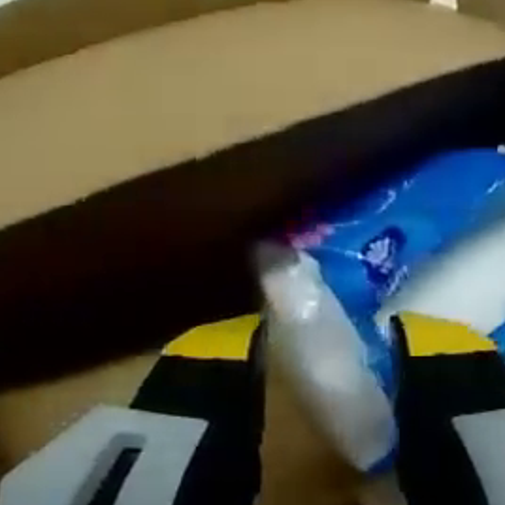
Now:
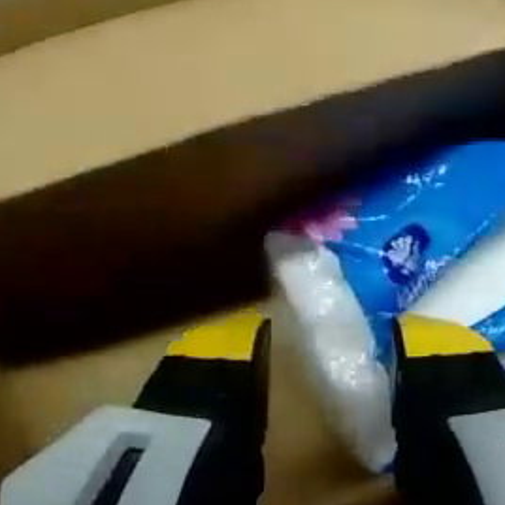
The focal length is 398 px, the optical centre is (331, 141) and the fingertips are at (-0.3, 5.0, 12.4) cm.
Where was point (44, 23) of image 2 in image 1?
[14, 56]
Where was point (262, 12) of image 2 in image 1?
[223, 39]
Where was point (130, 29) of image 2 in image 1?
[97, 60]
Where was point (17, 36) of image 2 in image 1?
out of view
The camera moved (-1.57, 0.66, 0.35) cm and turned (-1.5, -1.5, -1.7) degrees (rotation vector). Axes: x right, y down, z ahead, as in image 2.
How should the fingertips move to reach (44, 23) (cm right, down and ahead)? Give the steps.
Same point in image 1: (14, 56)
Lens distortion: too large to triangulate
Estimated depth ~ 16.5 cm
Right of the camera ~ -15.3 cm
Down from the camera ~ -6.3 cm
Offset = (right, down, depth) - fingertips = (-15.3, -6.3, 16.5) - (-0.3, 5.0, 12.4) = (-15.0, -11.3, 4.1) cm
Would closing now pinch that exact spot? no
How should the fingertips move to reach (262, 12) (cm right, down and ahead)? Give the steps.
Same point in image 1: (223, 39)
Lens distortion: too large to triangulate
Estimated depth ~ 16.6 cm
Right of the camera ~ -3.0 cm
Down from the camera ~ -5.7 cm
Offset = (right, down, depth) - fingertips = (-3.0, -5.7, 16.6) - (-0.3, 5.0, 12.4) = (-2.7, -10.7, 4.2) cm
Would closing now pinch that exact spot? no
